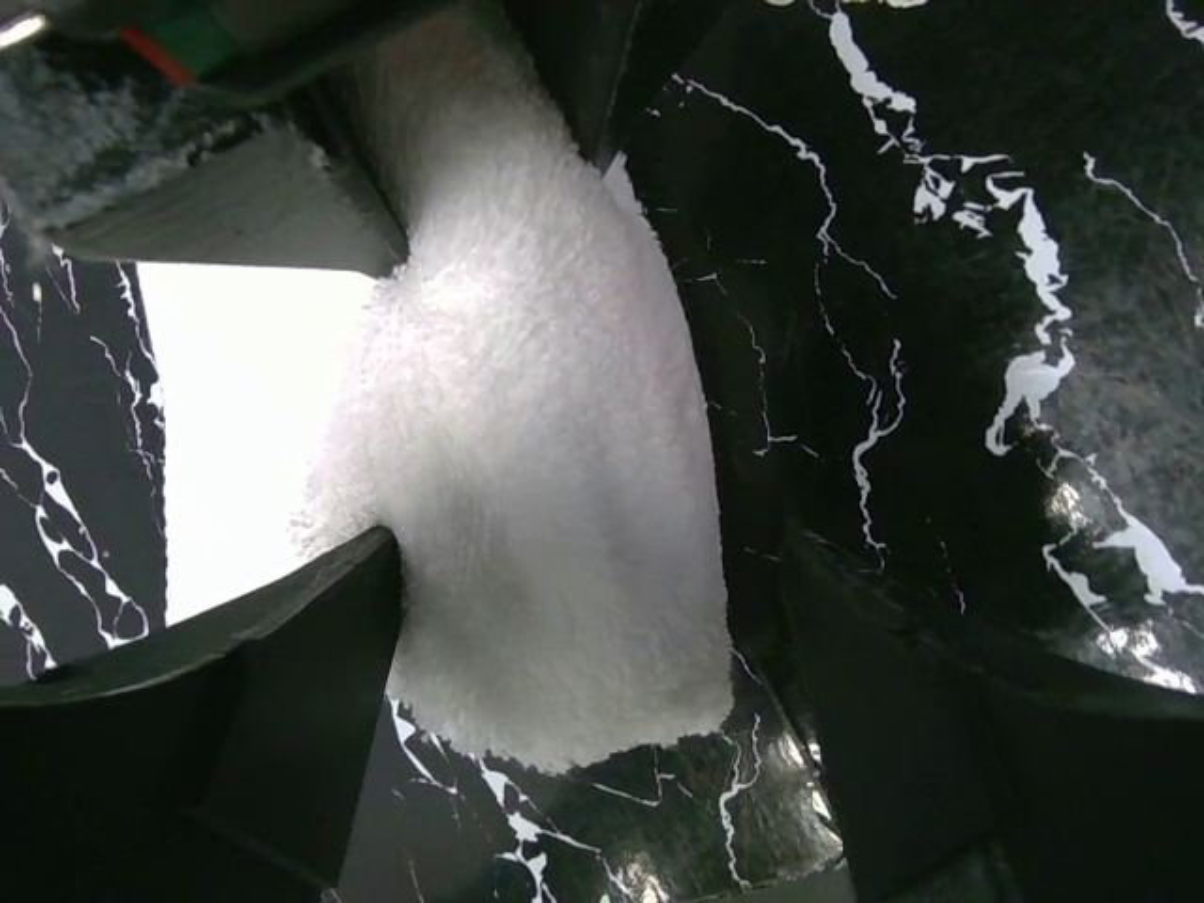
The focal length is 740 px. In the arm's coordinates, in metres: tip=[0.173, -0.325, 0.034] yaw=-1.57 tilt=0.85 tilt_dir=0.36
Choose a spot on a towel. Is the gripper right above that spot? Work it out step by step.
Towel: at (516, 427)
Where the gripper would land: (595, 553)
Offset right in the image ≈ 0.001 m
Offset up in the image ≈ 0.027 m
Image right, in the arm's axes = (cos(yaw), sin(yaw)) = (cos(-1.57), sin(-1.57)) = (0.001, -1.000)
Image up, in the arm's axes = (-sin(yaw), cos(yaw)) = (1.000, 0.001)
Move = offset right × image right + offset up × image up = 0.001 × (0.001, -1.000) + 0.027 × (1.000, 0.001) = (0.027, -0.001) m
New position = tip + move = (0.173, -0.325) + (0.027, -0.001) = (0.200, -0.326) m
Distance to move = √(0.027² + (-0.001)²) = 0.027 m
Lined up (within 0.02 m)? 0.027 ≥ 0.02, so no
